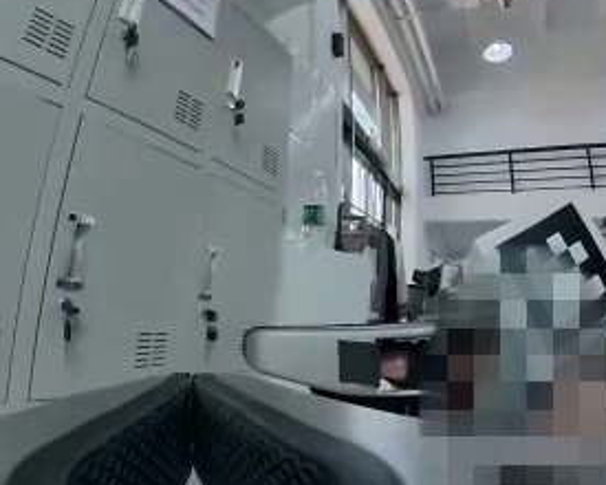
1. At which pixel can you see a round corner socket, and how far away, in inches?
The camera can't see the round corner socket from here.
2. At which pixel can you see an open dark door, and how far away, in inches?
There isn't an open dark door in this view.
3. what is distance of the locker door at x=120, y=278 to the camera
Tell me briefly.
Measured from the camera, the locker door at x=120, y=278 is 18 inches away.
